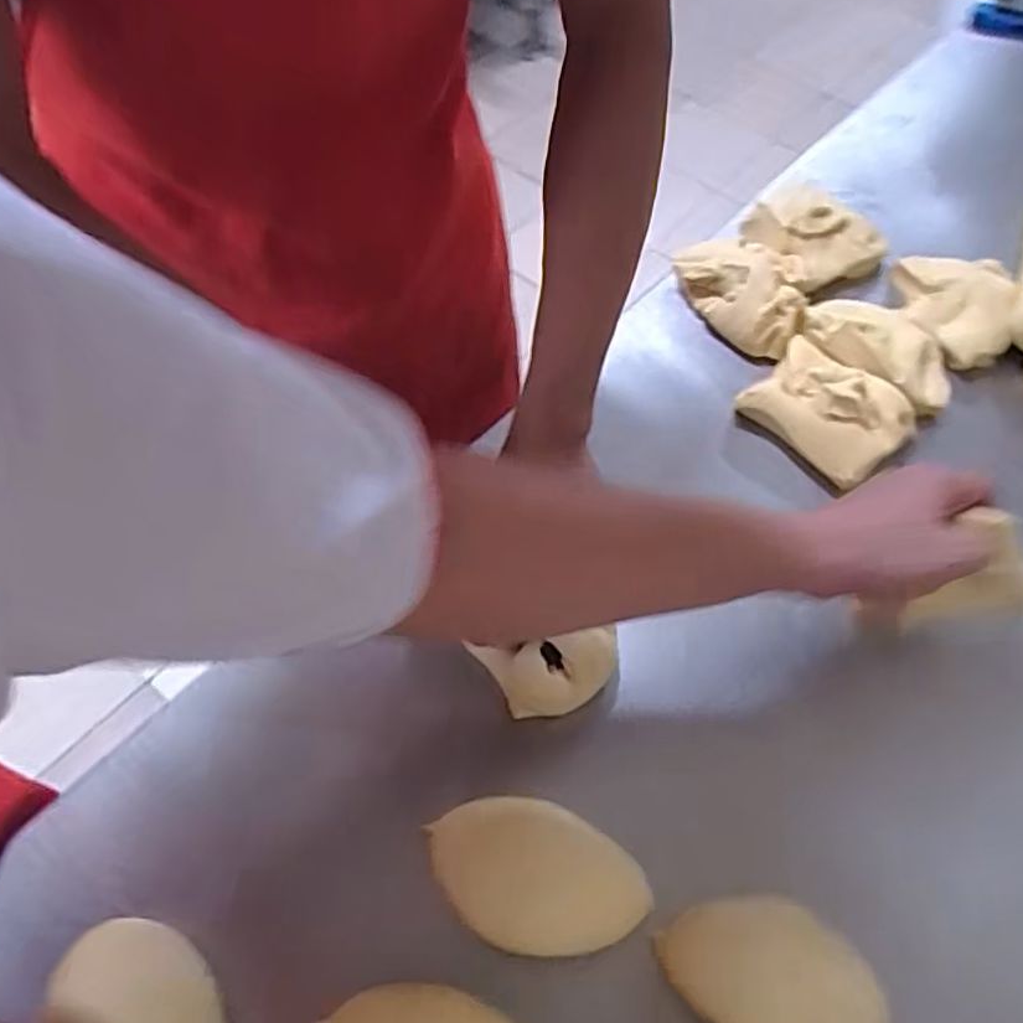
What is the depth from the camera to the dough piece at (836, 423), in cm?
64.5
